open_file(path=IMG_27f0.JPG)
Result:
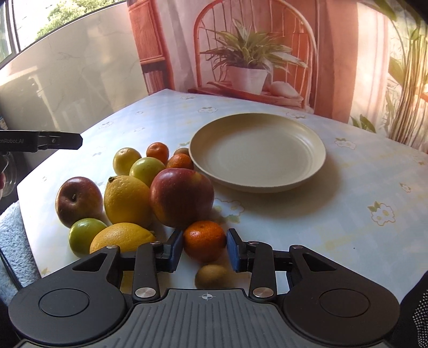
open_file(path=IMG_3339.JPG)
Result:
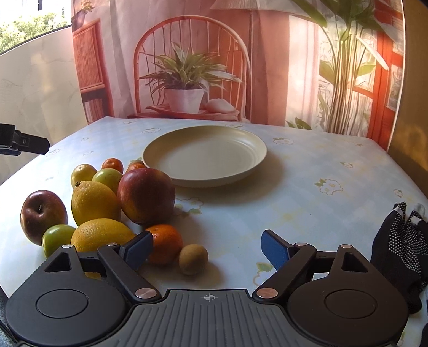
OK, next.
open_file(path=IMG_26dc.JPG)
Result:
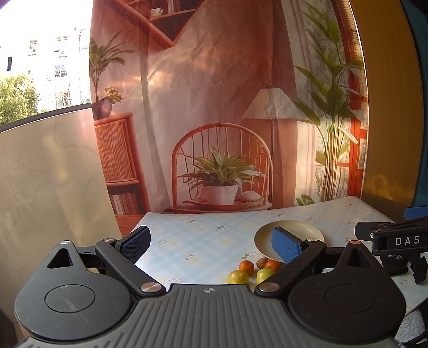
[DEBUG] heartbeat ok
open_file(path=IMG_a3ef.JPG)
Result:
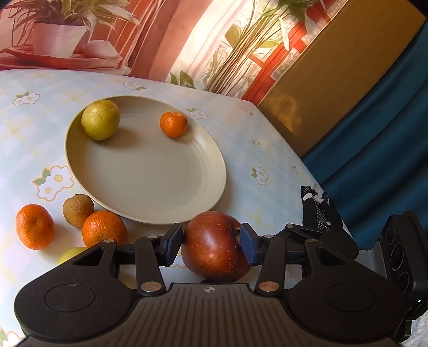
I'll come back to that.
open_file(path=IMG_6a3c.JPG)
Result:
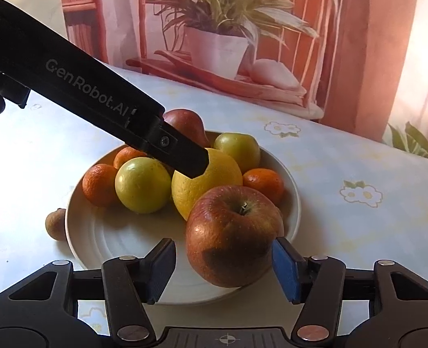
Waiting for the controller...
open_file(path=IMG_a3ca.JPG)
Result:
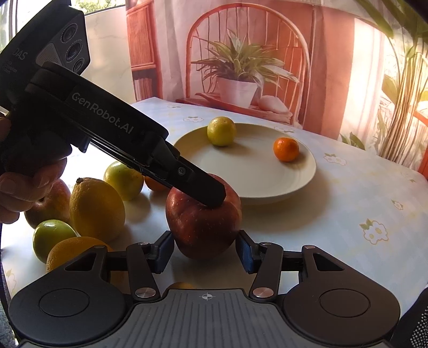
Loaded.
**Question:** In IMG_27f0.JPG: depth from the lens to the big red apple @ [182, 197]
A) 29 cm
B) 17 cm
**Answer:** B

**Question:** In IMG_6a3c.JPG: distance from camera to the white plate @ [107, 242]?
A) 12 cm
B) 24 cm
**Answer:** B

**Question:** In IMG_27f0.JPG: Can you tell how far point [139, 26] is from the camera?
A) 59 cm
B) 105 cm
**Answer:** A

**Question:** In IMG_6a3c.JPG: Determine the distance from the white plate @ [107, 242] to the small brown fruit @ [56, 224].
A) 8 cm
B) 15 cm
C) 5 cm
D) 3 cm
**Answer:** C

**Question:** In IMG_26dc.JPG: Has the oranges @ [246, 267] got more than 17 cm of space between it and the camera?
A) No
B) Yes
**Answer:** B

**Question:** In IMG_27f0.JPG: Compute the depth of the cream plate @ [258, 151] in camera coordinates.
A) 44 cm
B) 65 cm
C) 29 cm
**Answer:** C

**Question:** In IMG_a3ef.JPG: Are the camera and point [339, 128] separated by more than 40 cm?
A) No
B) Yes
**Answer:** B

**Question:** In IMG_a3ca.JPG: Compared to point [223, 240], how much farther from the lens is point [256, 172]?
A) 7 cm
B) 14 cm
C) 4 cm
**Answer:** B

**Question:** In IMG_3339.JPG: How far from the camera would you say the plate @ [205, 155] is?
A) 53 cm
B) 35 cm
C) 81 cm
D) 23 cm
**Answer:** B

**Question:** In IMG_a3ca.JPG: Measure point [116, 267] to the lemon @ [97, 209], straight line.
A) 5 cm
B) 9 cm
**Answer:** B

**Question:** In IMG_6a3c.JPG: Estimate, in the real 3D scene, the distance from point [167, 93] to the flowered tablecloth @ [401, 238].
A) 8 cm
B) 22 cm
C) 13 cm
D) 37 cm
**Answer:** D

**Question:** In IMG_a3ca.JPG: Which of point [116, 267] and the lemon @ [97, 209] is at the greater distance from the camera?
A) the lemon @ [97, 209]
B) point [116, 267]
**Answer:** A

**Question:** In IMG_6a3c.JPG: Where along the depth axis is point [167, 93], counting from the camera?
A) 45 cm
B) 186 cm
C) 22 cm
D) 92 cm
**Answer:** A

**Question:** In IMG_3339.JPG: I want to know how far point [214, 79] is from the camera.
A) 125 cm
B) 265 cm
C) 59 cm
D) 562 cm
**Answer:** C

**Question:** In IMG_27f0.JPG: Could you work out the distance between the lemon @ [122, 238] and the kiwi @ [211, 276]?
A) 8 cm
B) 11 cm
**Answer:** A

